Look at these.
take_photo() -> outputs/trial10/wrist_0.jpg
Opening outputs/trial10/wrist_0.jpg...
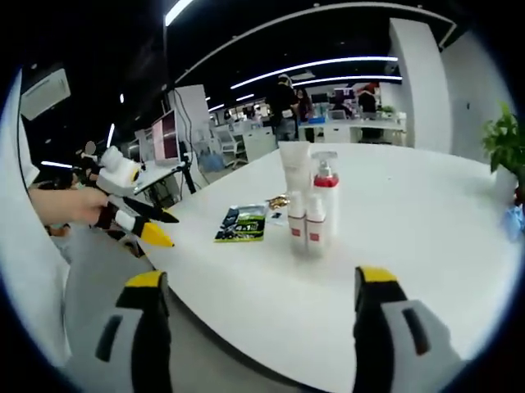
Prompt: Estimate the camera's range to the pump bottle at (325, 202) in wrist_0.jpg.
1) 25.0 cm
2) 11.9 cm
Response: 1

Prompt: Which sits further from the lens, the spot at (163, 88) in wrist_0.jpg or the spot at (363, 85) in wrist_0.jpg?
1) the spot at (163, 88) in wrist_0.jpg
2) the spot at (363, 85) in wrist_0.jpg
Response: 2

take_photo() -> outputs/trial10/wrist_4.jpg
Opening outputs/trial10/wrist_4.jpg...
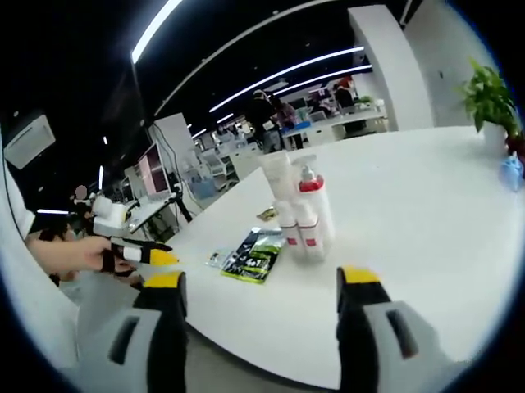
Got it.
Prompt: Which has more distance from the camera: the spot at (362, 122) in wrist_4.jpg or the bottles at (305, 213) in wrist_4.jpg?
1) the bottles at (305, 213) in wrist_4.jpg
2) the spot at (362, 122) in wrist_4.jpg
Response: 2

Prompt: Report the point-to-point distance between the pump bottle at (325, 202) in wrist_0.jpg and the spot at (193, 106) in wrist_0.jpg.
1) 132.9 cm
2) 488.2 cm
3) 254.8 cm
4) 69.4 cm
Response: 2

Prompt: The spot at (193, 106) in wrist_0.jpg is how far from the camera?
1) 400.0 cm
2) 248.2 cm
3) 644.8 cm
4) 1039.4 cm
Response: 1

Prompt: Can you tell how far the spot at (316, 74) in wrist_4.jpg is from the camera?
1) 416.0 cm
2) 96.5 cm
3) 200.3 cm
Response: 1

